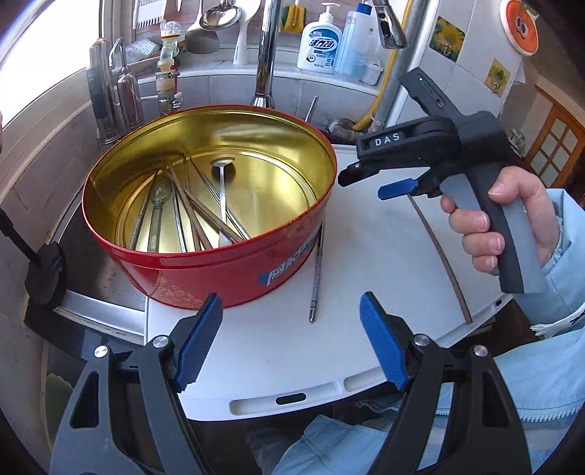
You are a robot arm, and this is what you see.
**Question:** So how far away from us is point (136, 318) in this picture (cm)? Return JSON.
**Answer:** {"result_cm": 20.9}

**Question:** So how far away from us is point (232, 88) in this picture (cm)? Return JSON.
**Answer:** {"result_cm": 39.7}

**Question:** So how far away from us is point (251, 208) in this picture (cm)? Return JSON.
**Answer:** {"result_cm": 26.6}

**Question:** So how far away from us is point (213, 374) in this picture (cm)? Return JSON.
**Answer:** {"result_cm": 15.3}

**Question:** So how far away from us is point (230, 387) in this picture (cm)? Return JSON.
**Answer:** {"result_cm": 14.9}

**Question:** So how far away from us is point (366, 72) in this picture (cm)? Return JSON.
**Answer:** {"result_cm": 39.6}

